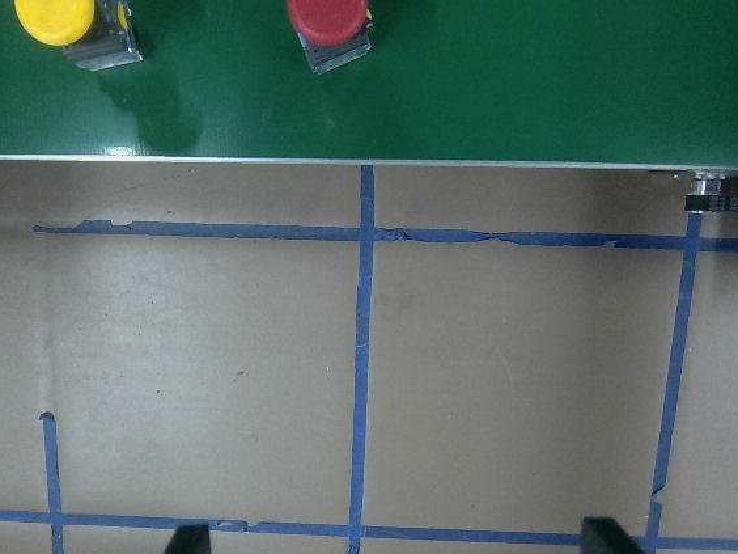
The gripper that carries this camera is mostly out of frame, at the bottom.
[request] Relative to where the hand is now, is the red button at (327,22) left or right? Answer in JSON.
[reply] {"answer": "left"}
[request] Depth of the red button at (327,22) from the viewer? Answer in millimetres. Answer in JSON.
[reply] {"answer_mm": 317}
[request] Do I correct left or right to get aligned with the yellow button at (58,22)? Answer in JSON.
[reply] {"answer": "left"}
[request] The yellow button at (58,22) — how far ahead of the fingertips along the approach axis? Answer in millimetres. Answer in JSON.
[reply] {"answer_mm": 170}
